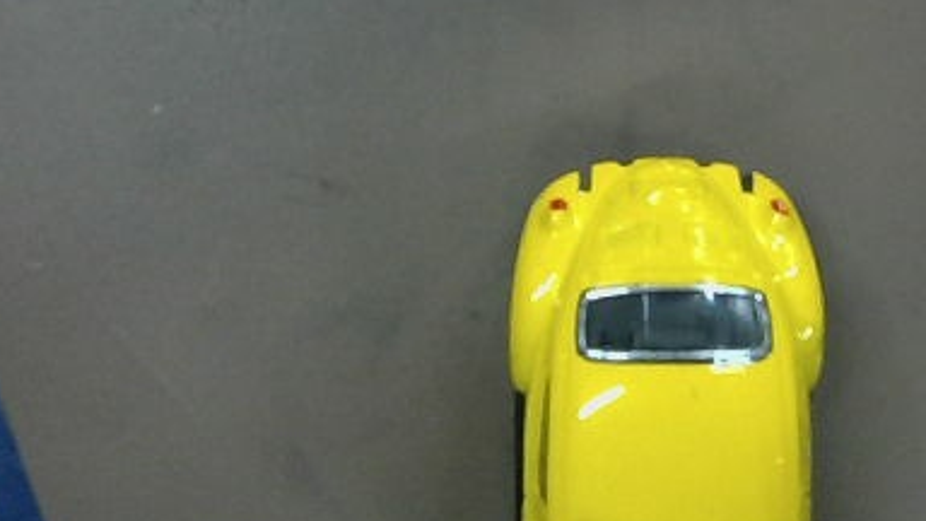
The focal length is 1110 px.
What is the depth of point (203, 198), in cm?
18.1
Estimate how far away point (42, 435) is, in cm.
18.4
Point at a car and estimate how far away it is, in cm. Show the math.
Location: (669, 307)
Edge pixels: (518, 469), (808, 471)
Span in the image = √((808 − 518)² + (471 − 469)²) = 290 px
Real span ≈ 4.0 cm
Depth = focal length × real span ÷ span in the image = 1110 × 4.0 ÷ 290 = 15.3 cm
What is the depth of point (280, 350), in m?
0.184
